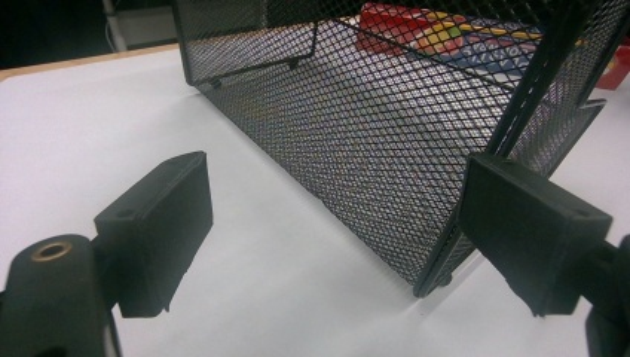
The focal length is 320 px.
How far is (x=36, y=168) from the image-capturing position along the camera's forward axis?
23.6cm

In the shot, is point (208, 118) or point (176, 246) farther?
point (208, 118)

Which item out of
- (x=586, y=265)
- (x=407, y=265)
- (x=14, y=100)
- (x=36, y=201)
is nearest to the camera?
(x=586, y=265)

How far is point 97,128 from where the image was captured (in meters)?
0.282

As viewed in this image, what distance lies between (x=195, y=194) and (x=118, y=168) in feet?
0.628

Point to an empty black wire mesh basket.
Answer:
(387, 134)

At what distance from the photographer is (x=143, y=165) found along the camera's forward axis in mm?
249

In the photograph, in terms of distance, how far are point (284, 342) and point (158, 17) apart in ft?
5.699

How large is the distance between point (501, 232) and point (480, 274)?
5.34 inches

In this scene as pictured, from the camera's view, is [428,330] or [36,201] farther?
[36,201]

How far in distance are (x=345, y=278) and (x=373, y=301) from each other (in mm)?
20

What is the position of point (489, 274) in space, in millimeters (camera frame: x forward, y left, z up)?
(197, -107, -59)

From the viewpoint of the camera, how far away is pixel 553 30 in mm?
87

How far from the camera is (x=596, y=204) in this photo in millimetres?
255

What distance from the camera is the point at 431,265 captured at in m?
0.157

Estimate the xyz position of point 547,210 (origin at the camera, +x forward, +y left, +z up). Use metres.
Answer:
(0.066, -0.048, -0.007)

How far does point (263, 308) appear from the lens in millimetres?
169

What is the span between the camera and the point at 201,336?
15.6cm
